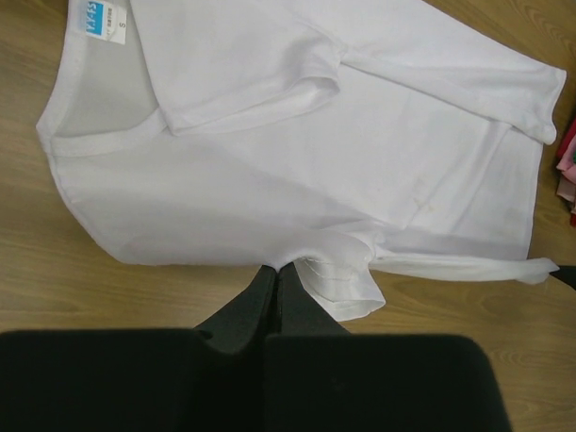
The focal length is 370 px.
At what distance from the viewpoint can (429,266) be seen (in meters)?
0.412

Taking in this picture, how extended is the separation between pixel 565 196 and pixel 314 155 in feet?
1.377

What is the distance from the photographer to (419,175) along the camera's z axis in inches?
16.35

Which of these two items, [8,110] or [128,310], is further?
[128,310]

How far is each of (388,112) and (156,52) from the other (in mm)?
233

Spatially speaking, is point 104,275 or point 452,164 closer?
point 104,275

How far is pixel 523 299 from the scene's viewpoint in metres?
0.521

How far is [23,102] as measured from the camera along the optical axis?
0.257 metres

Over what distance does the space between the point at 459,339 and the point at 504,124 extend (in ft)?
1.737

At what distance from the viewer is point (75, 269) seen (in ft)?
0.912

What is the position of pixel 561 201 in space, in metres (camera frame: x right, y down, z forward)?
(0.410, -0.022, 0.541)

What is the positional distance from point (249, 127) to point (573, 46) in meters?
0.514

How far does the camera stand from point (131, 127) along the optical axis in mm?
287

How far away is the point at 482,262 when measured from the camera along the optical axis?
434 mm

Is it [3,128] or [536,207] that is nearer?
[3,128]

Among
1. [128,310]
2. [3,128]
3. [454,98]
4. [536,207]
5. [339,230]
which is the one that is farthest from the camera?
[536,207]

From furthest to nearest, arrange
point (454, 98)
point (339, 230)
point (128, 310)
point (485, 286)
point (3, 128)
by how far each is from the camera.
point (485, 286)
point (454, 98)
point (339, 230)
point (128, 310)
point (3, 128)

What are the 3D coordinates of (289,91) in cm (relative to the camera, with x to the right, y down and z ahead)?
(0.2, -11.5, 34.0)

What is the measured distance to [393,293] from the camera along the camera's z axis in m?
0.414

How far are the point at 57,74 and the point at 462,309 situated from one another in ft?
1.608

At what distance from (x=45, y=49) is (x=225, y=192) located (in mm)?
163

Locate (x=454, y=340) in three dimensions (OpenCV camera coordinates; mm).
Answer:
(15, 11, 33)

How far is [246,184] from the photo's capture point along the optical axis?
1.081ft
